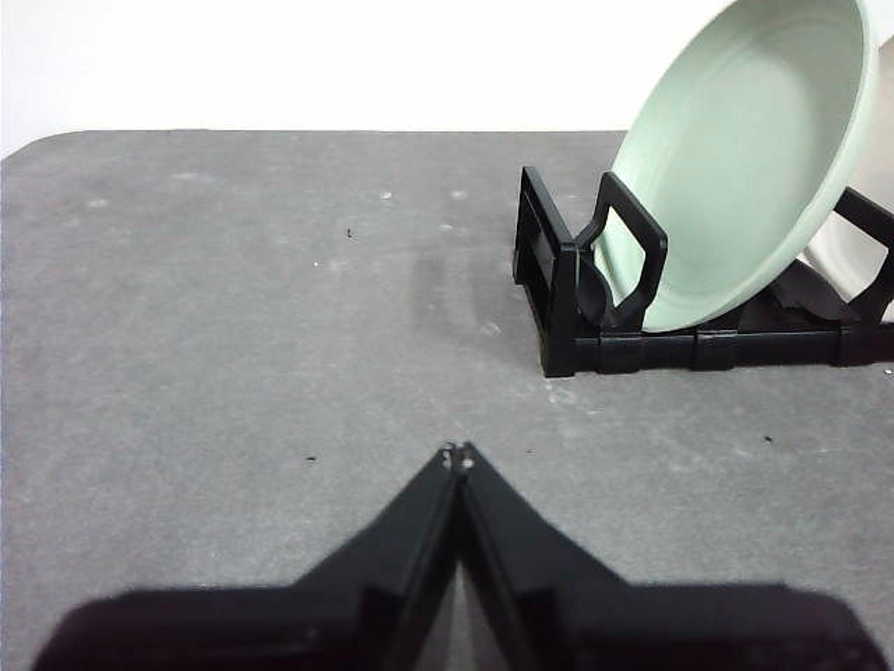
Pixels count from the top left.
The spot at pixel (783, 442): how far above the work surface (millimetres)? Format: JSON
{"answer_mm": 0}
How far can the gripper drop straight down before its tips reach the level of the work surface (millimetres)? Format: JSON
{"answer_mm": 115}
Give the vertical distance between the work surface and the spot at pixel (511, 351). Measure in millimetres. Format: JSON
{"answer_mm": 0}
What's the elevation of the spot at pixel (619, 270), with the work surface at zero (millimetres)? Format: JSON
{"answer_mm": 23}
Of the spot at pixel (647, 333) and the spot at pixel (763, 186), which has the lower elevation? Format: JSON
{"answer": "spot at pixel (647, 333)"}
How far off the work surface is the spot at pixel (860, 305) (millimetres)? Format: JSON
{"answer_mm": 34}
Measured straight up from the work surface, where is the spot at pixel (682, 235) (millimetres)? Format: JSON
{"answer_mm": 52}
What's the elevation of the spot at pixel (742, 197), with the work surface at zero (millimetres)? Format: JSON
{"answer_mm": 85}
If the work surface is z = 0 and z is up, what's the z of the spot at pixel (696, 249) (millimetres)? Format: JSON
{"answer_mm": 53}
